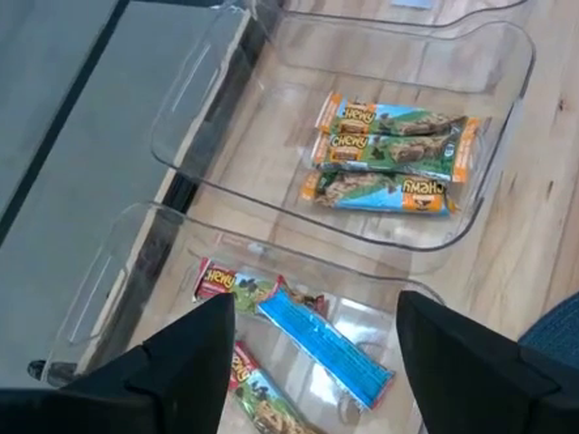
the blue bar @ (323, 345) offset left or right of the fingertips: 2.2 cm right
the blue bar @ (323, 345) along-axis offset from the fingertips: 17.7 cm
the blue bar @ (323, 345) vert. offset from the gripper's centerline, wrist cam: 12.9 cm down
